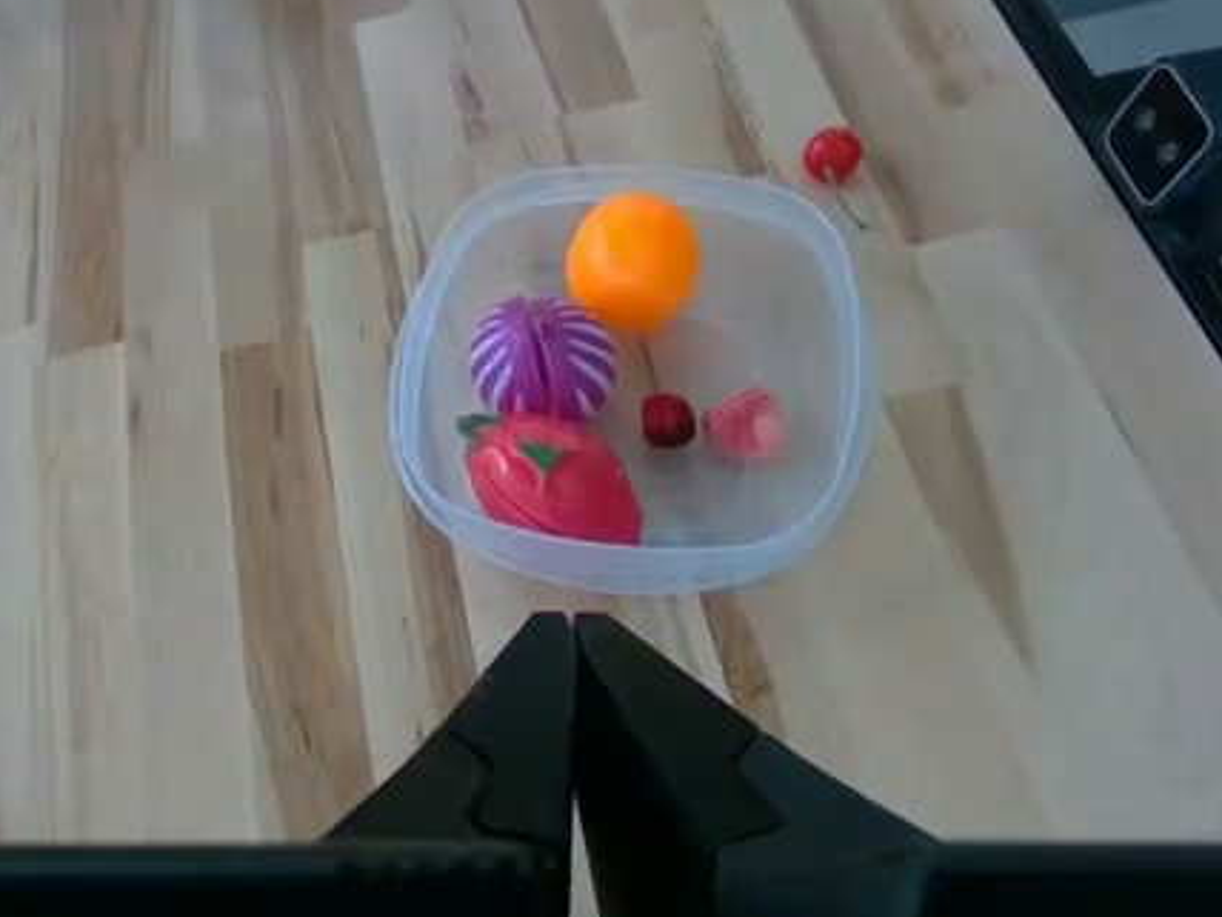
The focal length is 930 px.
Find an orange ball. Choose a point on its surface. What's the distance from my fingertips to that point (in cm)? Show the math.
Where the fingertips would meet: pixel (586, 660), depth: about 11.0 cm
Orange ball: pixel (638, 258), depth: about 35.9 cm
Forward = object depth - fingertip depth = 35.9 - 11.0 = 24.9 cm
Right of the fingertips: about 4.3 cm
Down from the fingertips: about -11.2 cm
Total distance = sqrt(forward^2 + right^2 + down^2) = sqrt(24.9^2 + 4.3^2 + (-11.2)^2) = 27.6 cm
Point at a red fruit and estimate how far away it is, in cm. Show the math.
Location: (546, 478)
Edge pixels: (466, 464), (633, 488)
Size in pixels = sqrt((633 - 466)^2 + (488 - 464)^2) = 169 px
Physical size: about 6.2 cm
Depth = focal length * physical size / size in pixels = 930 * 6.2 / 169 = 34.1 cm
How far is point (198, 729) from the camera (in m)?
0.348
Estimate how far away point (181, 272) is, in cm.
43.7
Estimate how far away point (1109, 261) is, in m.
0.386
